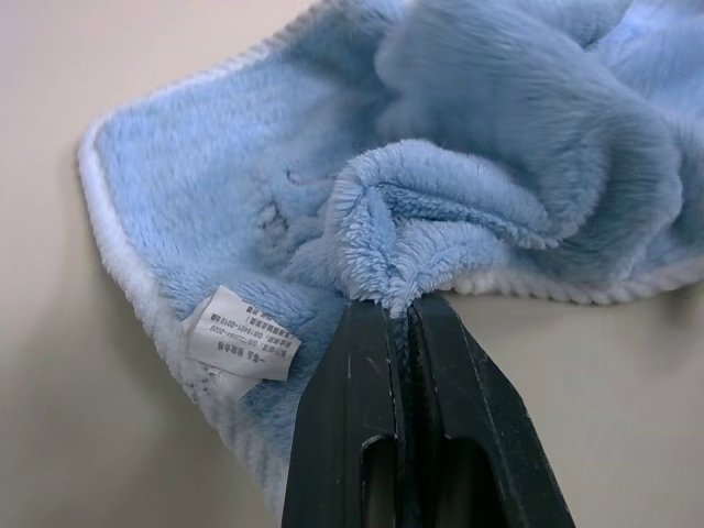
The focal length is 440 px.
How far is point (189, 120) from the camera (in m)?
0.148
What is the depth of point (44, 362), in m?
0.113
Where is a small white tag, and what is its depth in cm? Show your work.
Location: (242, 343)
Opposite edges: (199, 305), (277, 379)
Span in pixels = √((277 − 199)² + (379 − 305)²) = 108 px
True span ≈ 2.5 cm
Distance from the camera = focal length × true span ÷ span in pixels = 440 × 2.5 ÷ 108 = 10.2 cm
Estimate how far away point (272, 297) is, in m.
0.101
